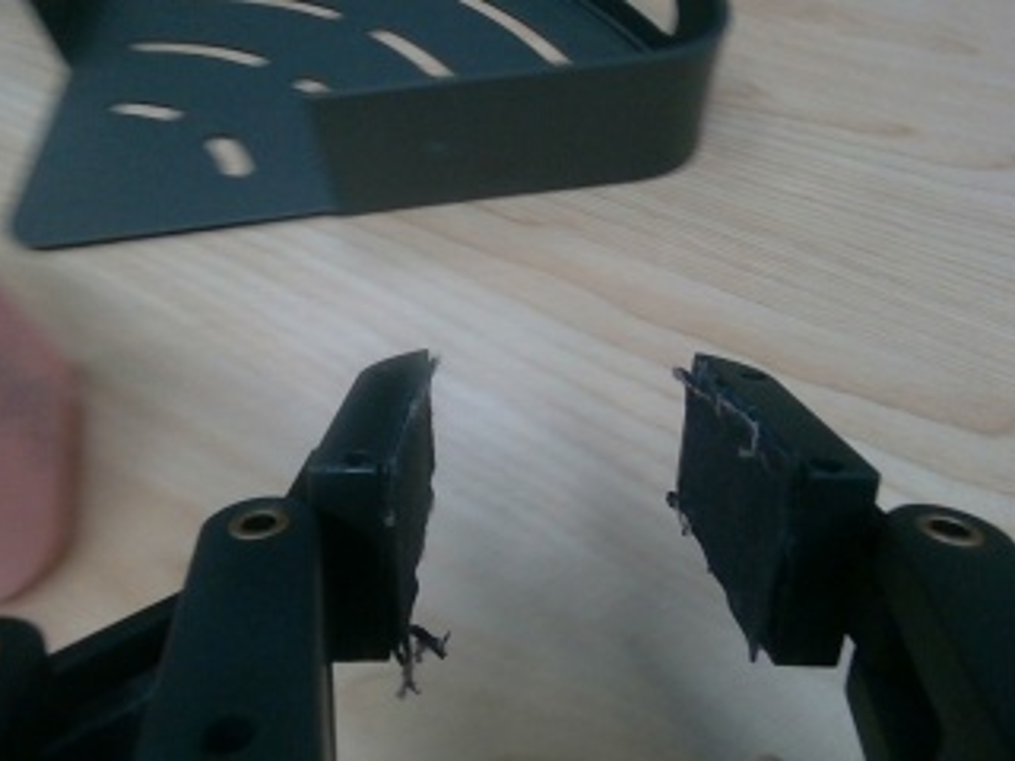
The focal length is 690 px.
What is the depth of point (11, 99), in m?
0.249
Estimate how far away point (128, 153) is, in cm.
22.6
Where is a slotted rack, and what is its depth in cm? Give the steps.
Position in the image: (255, 109)
Opposite edges: (52, 125), (699, 125)
Size in pixels = 699 - 52 = 647 px
True size ≈ 21.6 cm
Depth = focal length * true size / size in pixels = 690 * 21.6 / 647 = 23.0 cm
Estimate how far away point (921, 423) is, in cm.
16.0
